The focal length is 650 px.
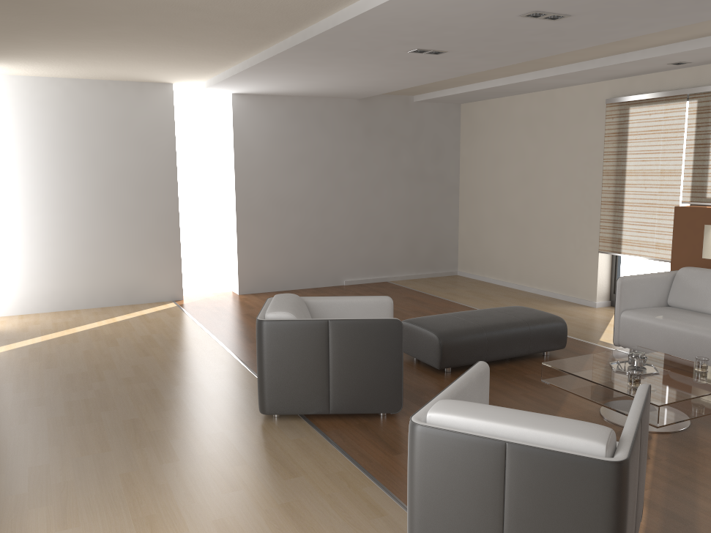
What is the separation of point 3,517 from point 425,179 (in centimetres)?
730

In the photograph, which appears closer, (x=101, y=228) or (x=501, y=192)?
(x=101, y=228)

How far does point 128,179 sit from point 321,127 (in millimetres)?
2543

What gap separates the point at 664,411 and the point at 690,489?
61 centimetres

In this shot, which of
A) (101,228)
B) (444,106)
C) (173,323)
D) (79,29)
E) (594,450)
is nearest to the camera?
(594,450)

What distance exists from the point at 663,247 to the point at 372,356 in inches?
157

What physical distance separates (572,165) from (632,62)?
6.03 feet

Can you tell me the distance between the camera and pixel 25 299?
7227 millimetres

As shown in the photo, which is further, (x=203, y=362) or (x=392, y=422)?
(x=203, y=362)

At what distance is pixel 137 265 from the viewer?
7716 mm

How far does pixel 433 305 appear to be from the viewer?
24.9ft

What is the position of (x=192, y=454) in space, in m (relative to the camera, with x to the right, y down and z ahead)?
(-0.91, 1.05, 3.62)

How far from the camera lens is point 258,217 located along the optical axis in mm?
8306

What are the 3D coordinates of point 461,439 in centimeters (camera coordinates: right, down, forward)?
(37, 60, 225)

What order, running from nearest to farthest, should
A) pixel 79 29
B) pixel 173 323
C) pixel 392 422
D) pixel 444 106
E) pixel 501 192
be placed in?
pixel 392 422 → pixel 79 29 → pixel 173 323 → pixel 501 192 → pixel 444 106

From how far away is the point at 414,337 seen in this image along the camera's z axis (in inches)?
206

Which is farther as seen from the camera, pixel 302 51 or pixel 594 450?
pixel 302 51

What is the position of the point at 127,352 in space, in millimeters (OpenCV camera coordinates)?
(-2005, 755, 5684)

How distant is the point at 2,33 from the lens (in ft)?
15.9

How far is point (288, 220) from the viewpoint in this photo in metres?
8.50

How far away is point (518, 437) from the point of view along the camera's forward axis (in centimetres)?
221

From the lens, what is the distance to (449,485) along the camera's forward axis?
2291 millimetres

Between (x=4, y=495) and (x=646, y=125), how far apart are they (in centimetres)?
636
